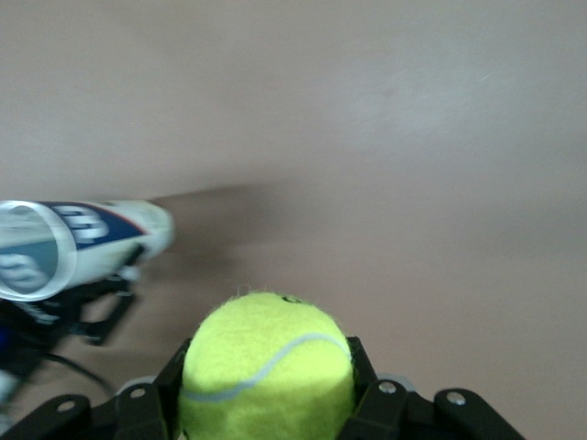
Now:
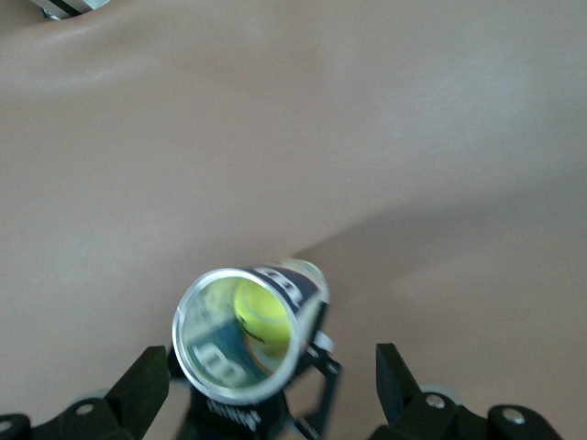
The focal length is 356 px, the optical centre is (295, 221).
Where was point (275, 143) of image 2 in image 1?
[159, 97]
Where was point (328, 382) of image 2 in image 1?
[121, 303]
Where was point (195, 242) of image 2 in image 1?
[70, 163]
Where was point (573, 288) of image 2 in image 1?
[370, 287]
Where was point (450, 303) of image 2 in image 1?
[273, 274]
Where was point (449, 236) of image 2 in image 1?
[286, 220]
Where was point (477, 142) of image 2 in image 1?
[329, 149]
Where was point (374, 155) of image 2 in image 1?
[242, 134]
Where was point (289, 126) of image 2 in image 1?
[175, 85]
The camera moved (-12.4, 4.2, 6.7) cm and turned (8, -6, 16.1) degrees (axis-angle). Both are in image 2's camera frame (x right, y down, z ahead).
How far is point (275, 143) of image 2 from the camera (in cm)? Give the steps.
In image 1: (159, 97)
Lens distortion: small
Corrected for the turn = (159, 97) rotated by (-8, 6, -16.1) degrees = (183, 188)
Disparity in x = 183 - 275 = -92 px
Pixels from centre = 183 - 295 = -112 px
Depth = (focal length · move right - pixels from centre · move ahead) / disparity = (356 · (-12.4) - (-112) · 6.7) / (-92) = (-4414.4 - (-750.4)) / (-92) = -3664 / (-92) = 39.8 cm
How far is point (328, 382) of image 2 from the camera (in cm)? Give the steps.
In image 1: (121, 303)
Lens distortion: small
Corrected for the turn = (121, 303) rotated by (-8, 6, -16.1) degrees = (193, 393)
Disparity in x = 193 - 328 = -135 px
Pixels from centre = 193 - 295 = -102 px
Depth = (focal length · move right - pixels from centre · move ahead) / disparity = (356 · (-12.4) - (-102) · 6.7) / (-135) = (-4414.4 - (-683.4)) / (-135) = -3731 / (-135) = 27.6 cm
